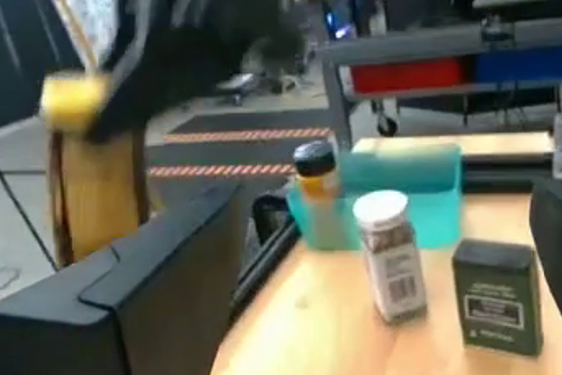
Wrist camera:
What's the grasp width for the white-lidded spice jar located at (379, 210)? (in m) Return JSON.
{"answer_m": 0.045}
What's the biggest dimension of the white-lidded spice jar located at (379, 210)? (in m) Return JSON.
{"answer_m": 0.110}
